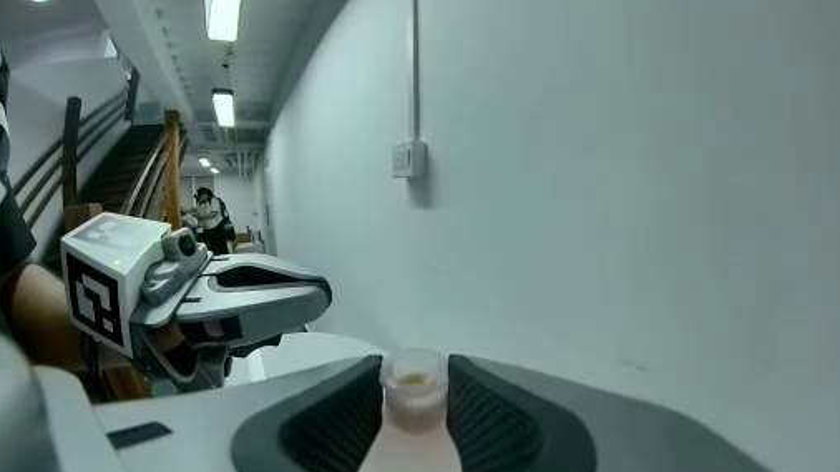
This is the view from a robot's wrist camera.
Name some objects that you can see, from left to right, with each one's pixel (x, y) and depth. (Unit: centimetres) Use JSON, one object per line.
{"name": "fluorescent ceiling light", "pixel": [223, 100], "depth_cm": 201.4}
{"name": "white wall switch box", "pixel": [409, 160], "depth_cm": 58.6}

